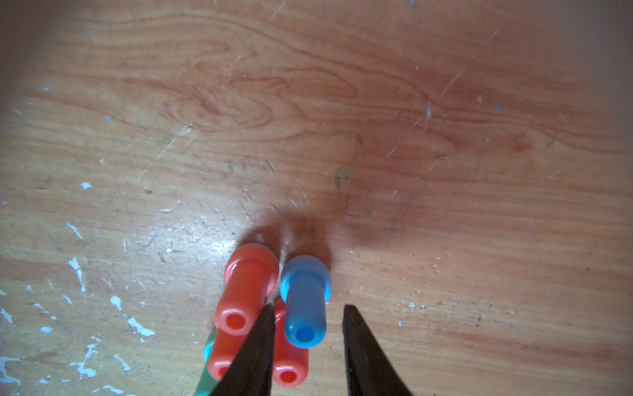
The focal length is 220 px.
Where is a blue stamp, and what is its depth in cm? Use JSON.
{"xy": [303, 301], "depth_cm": 9.4}
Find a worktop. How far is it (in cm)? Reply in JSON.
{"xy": [343, 102], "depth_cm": 9.7}
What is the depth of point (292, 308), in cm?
9.3
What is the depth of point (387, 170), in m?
0.106
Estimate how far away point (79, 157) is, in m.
0.102
